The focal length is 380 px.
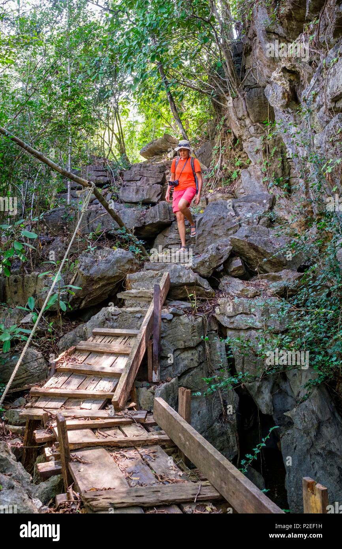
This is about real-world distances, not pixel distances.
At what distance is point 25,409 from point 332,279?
4419mm

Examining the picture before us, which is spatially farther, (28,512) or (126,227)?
(126,227)

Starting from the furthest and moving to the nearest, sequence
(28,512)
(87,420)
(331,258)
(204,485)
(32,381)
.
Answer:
1. (32,381)
2. (331,258)
3. (87,420)
4. (204,485)
5. (28,512)

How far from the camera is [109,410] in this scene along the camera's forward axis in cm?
437

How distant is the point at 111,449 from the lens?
3.64 meters

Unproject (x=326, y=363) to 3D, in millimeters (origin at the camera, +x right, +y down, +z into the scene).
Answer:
(2084, 1191, 5070)

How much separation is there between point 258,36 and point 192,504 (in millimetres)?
9289

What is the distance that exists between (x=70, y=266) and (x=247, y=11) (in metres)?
7.59

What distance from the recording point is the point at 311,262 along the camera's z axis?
674 cm

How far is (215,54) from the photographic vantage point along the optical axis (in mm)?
9953

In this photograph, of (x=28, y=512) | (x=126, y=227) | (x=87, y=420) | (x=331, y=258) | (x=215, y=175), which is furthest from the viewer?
(x=215, y=175)

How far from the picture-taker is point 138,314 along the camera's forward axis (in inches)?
257

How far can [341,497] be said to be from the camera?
214 inches

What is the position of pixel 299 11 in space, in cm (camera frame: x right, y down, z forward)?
(234, -479, 689)

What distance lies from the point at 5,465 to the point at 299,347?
4.06 meters

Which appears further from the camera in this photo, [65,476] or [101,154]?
[101,154]

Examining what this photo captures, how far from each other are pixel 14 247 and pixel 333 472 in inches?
213

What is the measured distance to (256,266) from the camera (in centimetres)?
751

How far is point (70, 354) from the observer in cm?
557

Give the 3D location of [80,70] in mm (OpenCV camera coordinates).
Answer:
(-2479, -5591, 10367)

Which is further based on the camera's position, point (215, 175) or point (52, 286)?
point (215, 175)

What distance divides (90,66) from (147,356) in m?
7.70

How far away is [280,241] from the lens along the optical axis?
7.55 meters
